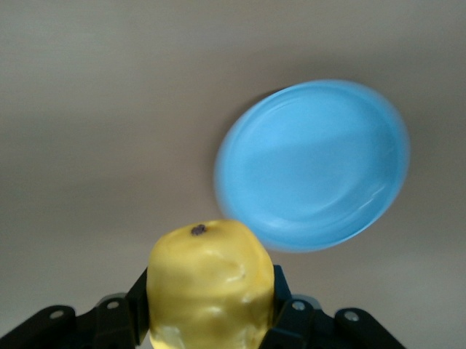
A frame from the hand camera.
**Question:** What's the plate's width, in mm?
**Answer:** Approximately 228 millimeters.

